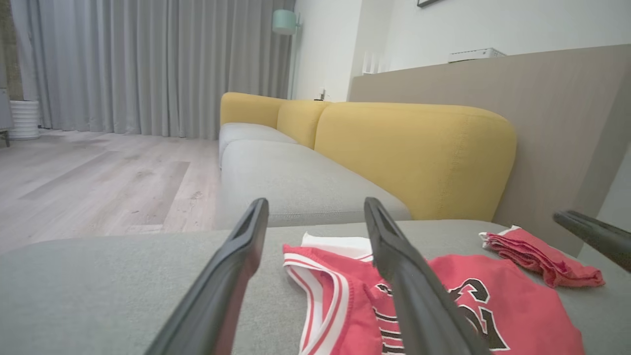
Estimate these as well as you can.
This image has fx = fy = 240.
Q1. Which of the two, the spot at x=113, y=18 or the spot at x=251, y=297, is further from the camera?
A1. the spot at x=113, y=18

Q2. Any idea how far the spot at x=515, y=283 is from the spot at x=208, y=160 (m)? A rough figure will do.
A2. 2.3 m

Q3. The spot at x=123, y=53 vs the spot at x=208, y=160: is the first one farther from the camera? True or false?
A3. true

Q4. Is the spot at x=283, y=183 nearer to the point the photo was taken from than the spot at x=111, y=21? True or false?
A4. true

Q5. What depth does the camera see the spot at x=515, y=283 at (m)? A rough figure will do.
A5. 0.3 m

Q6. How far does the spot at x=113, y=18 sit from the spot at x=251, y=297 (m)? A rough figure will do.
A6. 3.8 m

